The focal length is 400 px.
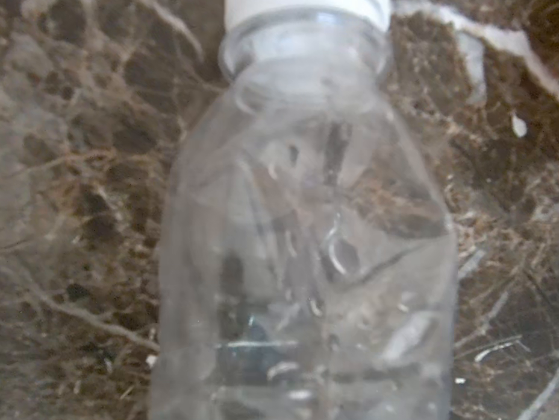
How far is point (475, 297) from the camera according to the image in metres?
0.119

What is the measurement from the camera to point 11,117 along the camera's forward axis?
88 mm

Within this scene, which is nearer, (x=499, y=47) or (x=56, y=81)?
(x=56, y=81)

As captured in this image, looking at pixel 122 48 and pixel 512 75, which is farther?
pixel 512 75

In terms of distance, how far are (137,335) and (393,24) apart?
9.9 centimetres

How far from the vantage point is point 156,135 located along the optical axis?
0.314 ft

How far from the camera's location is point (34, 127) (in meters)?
0.089

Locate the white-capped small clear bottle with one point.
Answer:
(308,274)

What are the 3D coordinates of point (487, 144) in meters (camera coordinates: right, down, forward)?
(0.060, -0.017, 0.120)

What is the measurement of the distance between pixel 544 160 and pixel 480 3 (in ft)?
0.154

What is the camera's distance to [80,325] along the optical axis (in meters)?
0.089

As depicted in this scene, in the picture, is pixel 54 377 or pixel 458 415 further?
pixel 458 415

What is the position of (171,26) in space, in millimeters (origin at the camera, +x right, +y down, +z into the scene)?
(-25, -38, 98)

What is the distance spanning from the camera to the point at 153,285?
0.094m

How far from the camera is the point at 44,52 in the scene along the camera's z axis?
9.0 cm

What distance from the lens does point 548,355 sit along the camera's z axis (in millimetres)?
126

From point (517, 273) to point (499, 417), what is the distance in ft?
0.140
